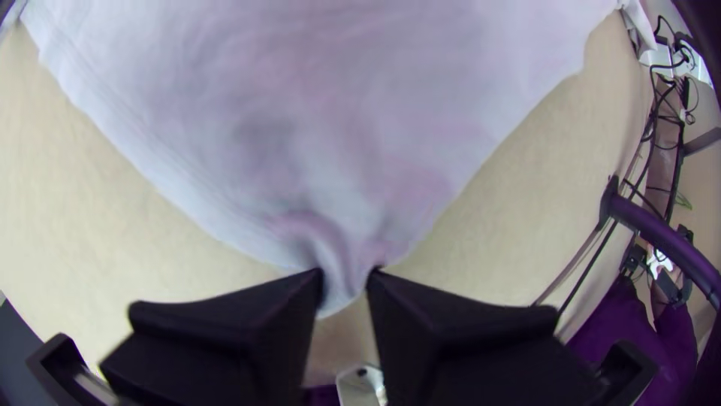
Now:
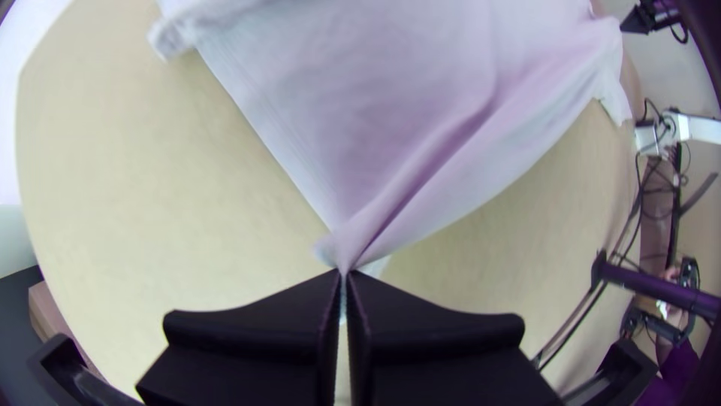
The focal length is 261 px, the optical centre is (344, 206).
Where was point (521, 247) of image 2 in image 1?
[507, 168]
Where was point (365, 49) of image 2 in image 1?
out of view
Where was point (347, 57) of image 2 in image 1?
out of view
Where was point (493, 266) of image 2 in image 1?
[458, 201]
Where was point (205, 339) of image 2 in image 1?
on the gripper
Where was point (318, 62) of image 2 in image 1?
out of view
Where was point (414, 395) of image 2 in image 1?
on the gripper
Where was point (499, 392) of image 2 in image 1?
on the gripper
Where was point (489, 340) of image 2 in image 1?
on the gripper
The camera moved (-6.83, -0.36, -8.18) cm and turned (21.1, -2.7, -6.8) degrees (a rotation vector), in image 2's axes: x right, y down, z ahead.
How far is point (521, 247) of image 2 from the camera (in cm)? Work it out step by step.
In image 1: (507, 168)
Lens distortion: too large to triangulate
Depth ≈ 19.7 cm
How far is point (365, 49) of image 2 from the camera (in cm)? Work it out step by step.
In image 1: out of view, so can't triangulate
Depth ≈ 16.6 cm
